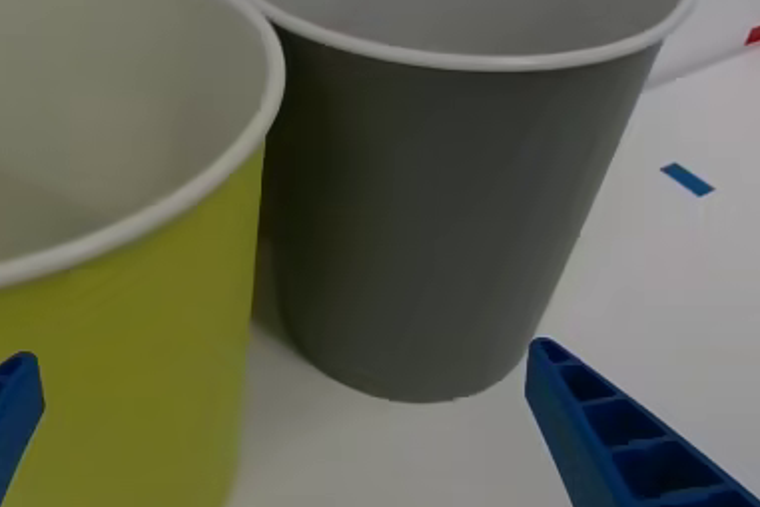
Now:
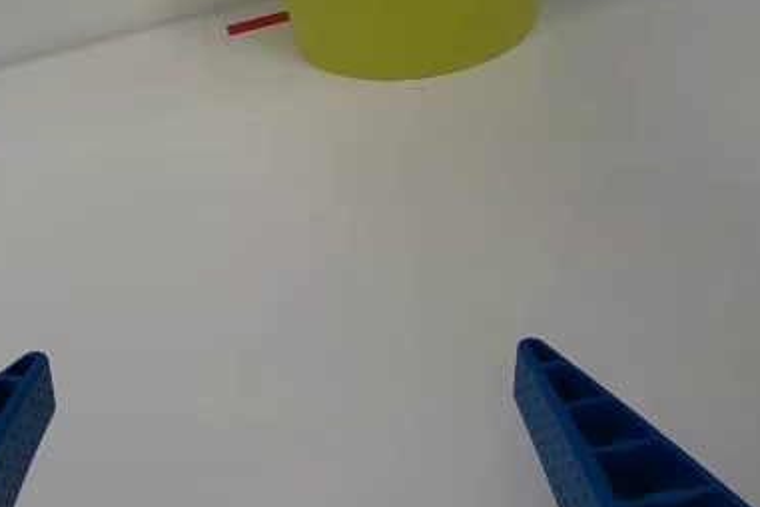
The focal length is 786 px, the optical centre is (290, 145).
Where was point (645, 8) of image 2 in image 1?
[356, 445]
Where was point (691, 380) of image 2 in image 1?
out of view
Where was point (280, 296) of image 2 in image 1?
out of view
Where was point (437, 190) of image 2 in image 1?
out of view
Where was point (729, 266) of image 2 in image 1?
out of view
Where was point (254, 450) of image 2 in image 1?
out of view
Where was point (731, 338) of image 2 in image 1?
out of view
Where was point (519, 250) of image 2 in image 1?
out of view
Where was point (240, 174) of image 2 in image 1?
out of view
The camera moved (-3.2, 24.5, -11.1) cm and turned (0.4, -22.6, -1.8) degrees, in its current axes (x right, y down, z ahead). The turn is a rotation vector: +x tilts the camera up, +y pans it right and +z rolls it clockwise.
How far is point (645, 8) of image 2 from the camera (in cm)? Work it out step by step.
In image 1: (356, 445)
Lens distortion: small
Without the rotation = (356, 445) rotated by (-0.4, 22.6, 1.8) degrees = (687, 495)
Shift in y = 495 − 8 = 487 px
Pixels from centre = 495 − 145 = 350 px
Depth = (focal length × move down − pixels from centre × move ahead) / shift = (786 × 24.5 − 350 × (-11.1)) / 487 = (19257 − (-3885)) / 487 = 23142 / 487 = 47.5 cm
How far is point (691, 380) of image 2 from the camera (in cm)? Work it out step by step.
In image 1: out of view, so can't triangulate
Depth ≈ 25.3 cm
